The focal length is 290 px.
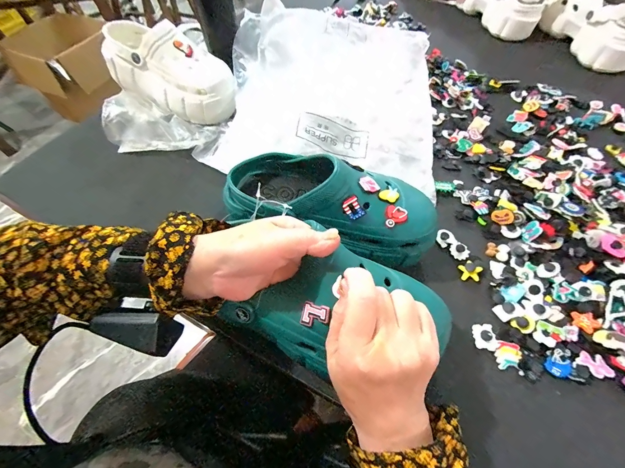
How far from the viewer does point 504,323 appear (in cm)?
32.4

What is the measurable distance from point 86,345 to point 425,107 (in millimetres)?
1421

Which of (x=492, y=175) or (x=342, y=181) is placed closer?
(x=342, y=181)

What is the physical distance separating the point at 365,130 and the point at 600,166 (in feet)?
1.200

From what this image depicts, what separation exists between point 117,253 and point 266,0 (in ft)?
1.702

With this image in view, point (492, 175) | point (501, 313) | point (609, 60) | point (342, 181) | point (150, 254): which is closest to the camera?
point (150, 254)

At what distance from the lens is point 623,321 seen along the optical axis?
313 mm

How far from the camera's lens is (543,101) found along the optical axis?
530 mm

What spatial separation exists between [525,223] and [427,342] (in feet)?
0.952

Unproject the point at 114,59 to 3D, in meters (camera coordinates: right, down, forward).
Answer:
(-0.334, -0.294, 0.486)

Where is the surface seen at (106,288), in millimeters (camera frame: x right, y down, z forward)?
(-168, 45, 235)

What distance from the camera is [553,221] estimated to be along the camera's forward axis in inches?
14.71

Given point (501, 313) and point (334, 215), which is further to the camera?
point (501, 313)

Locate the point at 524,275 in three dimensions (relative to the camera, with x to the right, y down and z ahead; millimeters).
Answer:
(254, 49, 345)

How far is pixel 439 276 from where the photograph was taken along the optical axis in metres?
0.364

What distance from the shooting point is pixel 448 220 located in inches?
15.86

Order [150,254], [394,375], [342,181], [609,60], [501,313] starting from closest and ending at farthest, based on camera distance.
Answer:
[394,375]
[150,254]
[342,181]
[501,313]
[609,60]

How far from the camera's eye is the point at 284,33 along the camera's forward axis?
1.557 feet

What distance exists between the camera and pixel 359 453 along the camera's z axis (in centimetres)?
21.3

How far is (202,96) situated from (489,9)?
0.697 m

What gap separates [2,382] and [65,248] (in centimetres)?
133.7

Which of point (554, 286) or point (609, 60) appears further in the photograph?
point (609, 60)

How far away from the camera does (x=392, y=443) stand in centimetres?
20.7
